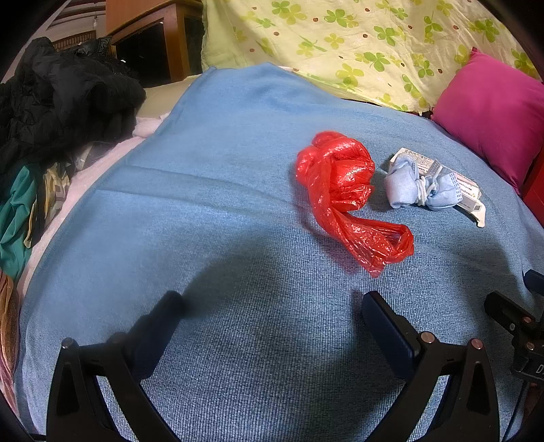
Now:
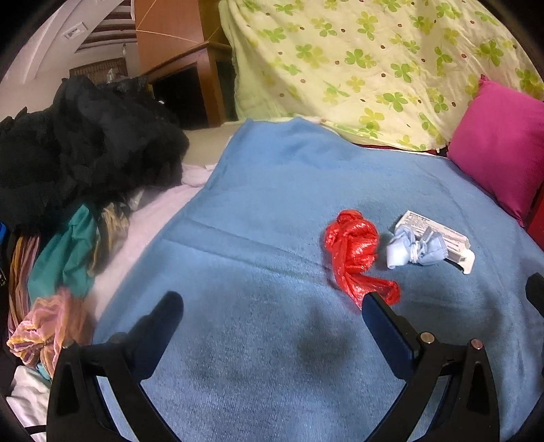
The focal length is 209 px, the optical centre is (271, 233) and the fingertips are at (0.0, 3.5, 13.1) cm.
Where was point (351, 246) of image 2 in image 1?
[338, 170]
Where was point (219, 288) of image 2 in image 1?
[143, 239]
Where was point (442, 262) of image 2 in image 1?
[452, 209]
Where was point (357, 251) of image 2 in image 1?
[346, 178]
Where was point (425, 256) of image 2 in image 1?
[436, 195]
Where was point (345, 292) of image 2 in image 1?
[331, 237]
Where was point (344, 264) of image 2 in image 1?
[328, 192]
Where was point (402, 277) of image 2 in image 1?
[409, 223]
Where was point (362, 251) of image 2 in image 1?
[354, 178]
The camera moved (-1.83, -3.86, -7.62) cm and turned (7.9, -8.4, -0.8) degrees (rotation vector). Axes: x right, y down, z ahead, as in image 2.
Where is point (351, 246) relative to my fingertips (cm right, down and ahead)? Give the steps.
Same point in image 1: (338, 170)
Lens distortion: too large to triangulate
Depth by eye: about 21.1 cm
Right of the camera: about 8.6 cm
Down from the camera: about 1.3 cm
From the fingertips = (right, down, depth) - fingertips = (8.6, 1.3, 21.1) - (0.0, 3.5, 13.1) = (8.6, -2.2, 8.0) cm
Between the fingers? no
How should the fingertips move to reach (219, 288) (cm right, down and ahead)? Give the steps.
Same point in image 1: (143, 239)
Lens distortion: too large to triangulate
Depth by eye: about 22.5 cm
Right of the camera: about -5.9 cm
Down from the camera: about 6.2 cm
From the fingertips = (right, down, depth) - fingertips = (-5.9, 6.2, 22.5) - (0.0, 3.5, 13.1) = (-5.9, 2.7, 9.4) cm
Between the fingers? no
